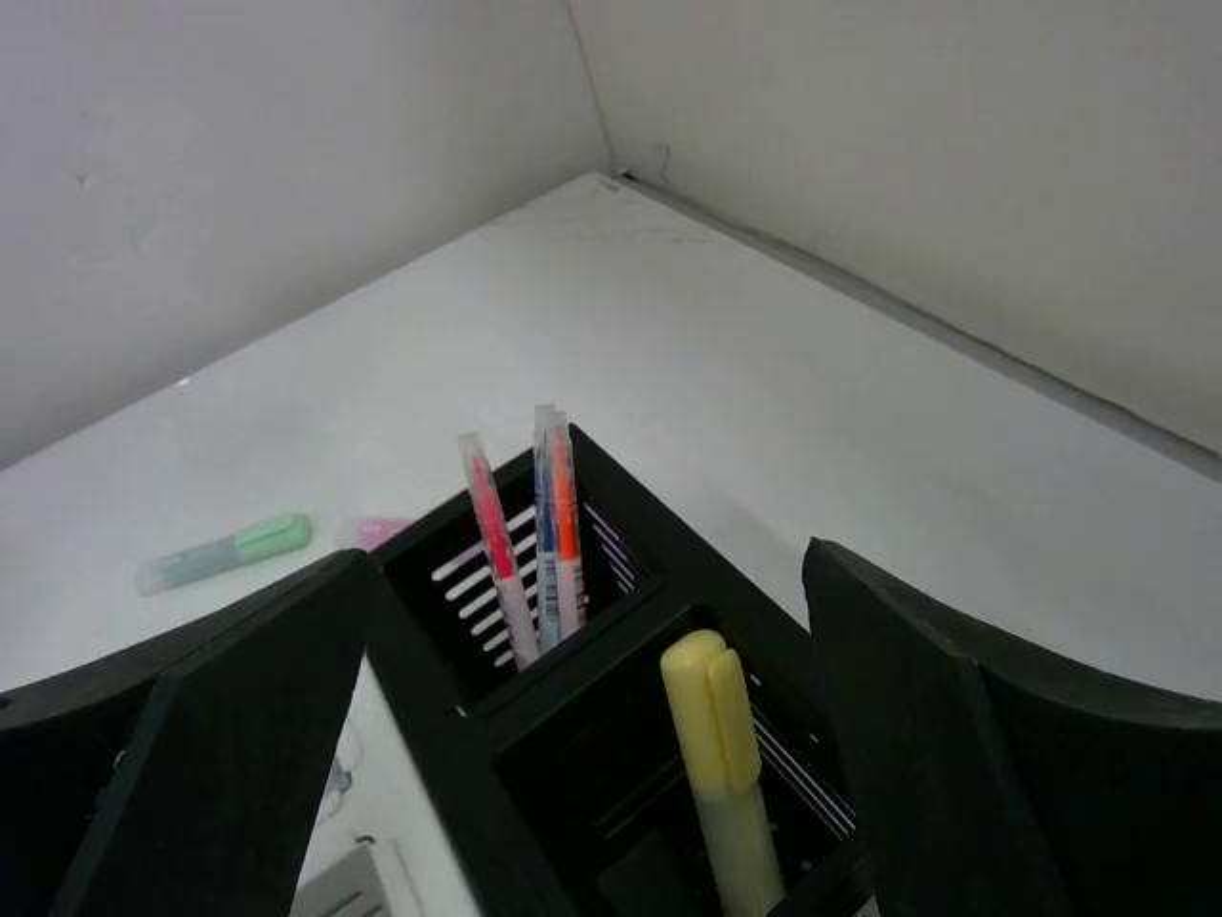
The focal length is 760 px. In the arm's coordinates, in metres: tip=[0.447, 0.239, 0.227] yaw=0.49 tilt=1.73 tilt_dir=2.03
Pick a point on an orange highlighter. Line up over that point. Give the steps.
Orange highlighter: pixel (569, 591)
Where the gripper would land: (707, 897)
Error right in the image ~ -0.032 m
Error up in the image ~ 0.077 m
Image right, in the arm's axes = (cos(yaw), sin(yaw)) = (cos(0.49), sin(0.49)) = (0.882, 0.471)
Image up, in the arm's axes = (-sin(yaw), cos(yaw)) = (-0.471, 0.882)
Move = error right * image right + error up * image up = -0.032 * (0.882, 0.471) + 0.077 * (-0.471, 0.882) = (-0.064, 0.053) m
Goal = tip + move = (0.447, 0.239) + (-0.064, 0.053) = (0.383, 0.292) m
Distance to move = sqrt((-0.064)**2 + 0.053**2) = 0.083 m
Already lined up (within 0.02 m)? 0.083 >= 0.02, so no
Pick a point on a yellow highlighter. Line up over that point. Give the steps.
Yellow highlighter: pixel (701, 673)
Where the gripper would land: (707, 897)
Error right in the image ~ 0.014 m
Error up in the image ~ 0.023 m
Image right, in the arm's axes = (cos(yaw), sin(yaw)) = (cos(0.49), sin(0.49)) = (0.882, 0.471)
Image up, in the arm's axes = (-sin(yaw), cos(yaw)) = (-0.471, 0.882)
Move = error right * image right + error up * image up = 0.014 * (0.882, 0.471) + 0.023 * (-0.471, 0.882) = (0.002, 0.027) m
Goal = tip + move = (0.447, 0.239) + (0.002, 0.027) = (0.449, 0.266) m
Distance to move = sqrt(0.002**2 + 0.027**2) = 0.027 m
Already lined up (within 0.02 m)? 0.027 >= 0.02, so no
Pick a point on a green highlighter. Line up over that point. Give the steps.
Green highlighter: pixel (287, 533)
Where the gripper would land: (707, 897)
Error right in the image ~ -0.245 m
Error up in the image ~ 0.231 m
Image right, in the arm's axes = (cos(yaw), sin(yaw)) = (cos(0.49), sin(0.49)) = (0.882, 0.471)
Image up, in the arm's axes = (-sin(yaw), cos(yaw)) = (-0.471, 0.882)
Move = error right * image right + error up * image up = -0.245 * (0.882, 0.471) + 0.231 * (-0.471, 0.882) = (-0.325, 0.088) m
Goal = tip + move = (0.447, 0.239) + (-0.325, 0.088) = (0.122, 0.327) m
Distance to move = sqrt((-0.325)**2 + 0.088**2) = 0.337 m
Already lined up (within 0.02 m)? 0.337 >= 0.02, so no
